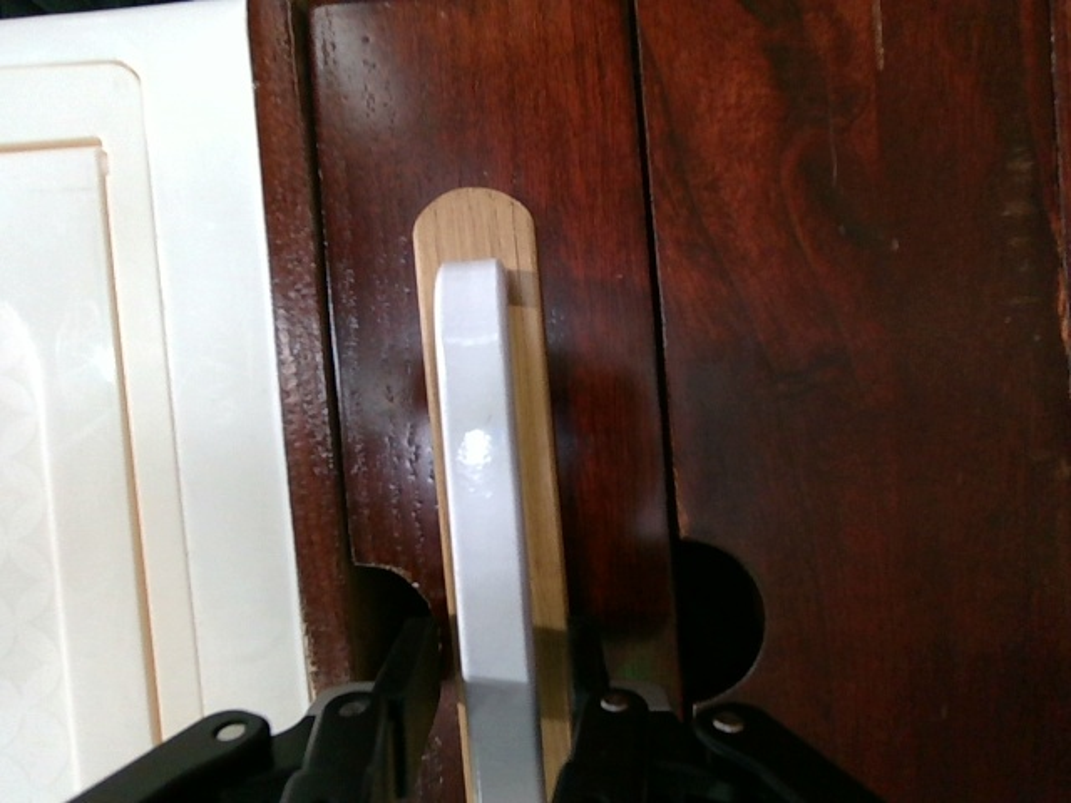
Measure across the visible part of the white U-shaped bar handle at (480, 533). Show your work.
True size ≈ 1.4 cm
Opposite edges: (451, 536), (523, 530)
Apparent size = √((523 - 451)² + (536 - 530)²) = 72 px
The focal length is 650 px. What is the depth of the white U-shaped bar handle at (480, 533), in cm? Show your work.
Depth = focal length · true size / apparent size = 650 · 1.4 / 72 = 12.6 cm
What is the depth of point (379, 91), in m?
0.157
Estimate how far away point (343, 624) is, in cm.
16.5
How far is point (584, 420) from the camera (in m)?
0.158
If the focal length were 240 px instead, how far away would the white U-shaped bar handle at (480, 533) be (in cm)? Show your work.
Depth = focal length · true size / apparent size = 240 · 1.4 / 72 = 4.7 cm
